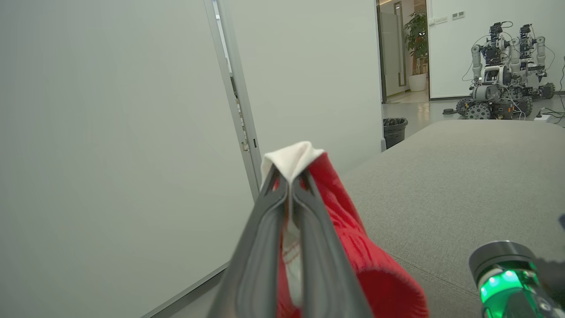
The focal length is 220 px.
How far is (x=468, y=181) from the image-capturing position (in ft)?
1.70

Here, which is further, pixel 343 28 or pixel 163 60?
pixel 343 28

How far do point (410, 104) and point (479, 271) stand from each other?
4332 mm

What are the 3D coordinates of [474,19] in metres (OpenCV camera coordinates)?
(2.640, -1.841, 2.858)

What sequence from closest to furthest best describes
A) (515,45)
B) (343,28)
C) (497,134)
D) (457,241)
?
1. (457,241)
2. (497,134)
3. (343,28)
4. (515,45)

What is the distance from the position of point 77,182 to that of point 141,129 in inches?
7.93

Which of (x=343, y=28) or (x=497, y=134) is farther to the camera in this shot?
(x=343, y=28)

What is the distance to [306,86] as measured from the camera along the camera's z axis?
978 mm

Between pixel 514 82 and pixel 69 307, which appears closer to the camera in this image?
pixel 69 307

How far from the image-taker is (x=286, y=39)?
89.0 centimetres

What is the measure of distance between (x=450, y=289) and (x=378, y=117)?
1.19 meters

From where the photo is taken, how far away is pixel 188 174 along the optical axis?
700 mm

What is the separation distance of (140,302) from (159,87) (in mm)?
658

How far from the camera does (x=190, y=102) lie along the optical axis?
2.249 ft

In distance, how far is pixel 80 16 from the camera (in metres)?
0.49

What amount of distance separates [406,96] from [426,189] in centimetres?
453.1

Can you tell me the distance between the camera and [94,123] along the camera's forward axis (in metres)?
0.54

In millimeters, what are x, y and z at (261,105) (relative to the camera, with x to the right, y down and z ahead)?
(-86, -183, 848)

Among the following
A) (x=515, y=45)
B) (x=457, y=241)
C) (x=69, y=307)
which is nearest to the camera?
(x=457, y=241)

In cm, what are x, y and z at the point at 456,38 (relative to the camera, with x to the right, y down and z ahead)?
(256.4, -168.2, 310.6)

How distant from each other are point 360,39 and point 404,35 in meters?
4.21

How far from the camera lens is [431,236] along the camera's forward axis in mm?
397

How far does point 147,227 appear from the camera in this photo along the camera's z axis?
63.8 centimetres
